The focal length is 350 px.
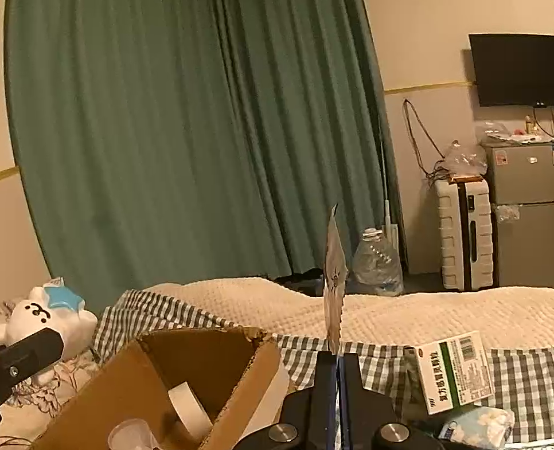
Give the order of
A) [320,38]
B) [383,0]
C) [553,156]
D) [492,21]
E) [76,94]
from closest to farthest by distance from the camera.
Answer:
[76,94] < [553,156] < [492,21] < [383,0] < [320,38]

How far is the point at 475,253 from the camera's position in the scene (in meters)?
1.561

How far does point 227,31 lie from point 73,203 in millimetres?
1625

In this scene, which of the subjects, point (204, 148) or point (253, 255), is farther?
point (253, 255)

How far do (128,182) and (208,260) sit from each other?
0.659 m

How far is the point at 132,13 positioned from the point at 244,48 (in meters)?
0.941

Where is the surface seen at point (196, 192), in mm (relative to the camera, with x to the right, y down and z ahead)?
(-425, -177, 1838)

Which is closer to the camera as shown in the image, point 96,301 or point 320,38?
point 96,301

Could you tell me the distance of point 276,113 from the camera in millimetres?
2260

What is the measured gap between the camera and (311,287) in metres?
2.148

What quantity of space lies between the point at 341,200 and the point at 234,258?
77.1 cm

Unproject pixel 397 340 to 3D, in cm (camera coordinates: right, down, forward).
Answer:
(18.3, 17.5, 49.6)

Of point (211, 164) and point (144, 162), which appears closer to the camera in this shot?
point (144, 162)

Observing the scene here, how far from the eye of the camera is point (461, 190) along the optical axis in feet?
4.954

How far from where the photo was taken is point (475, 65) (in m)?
1.581

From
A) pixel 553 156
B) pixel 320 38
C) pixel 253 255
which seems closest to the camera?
pixel 553 156

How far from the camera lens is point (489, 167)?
1.498 metres

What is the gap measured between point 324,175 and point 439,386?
6.612 ft

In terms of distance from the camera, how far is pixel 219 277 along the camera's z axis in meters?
1.938

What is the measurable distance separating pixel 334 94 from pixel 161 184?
1171mm

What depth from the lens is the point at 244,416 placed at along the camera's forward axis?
28.0 centimetres

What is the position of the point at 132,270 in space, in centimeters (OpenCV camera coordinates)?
(-57.8, 16.2, 131.4)

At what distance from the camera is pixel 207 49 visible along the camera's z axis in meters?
2.021
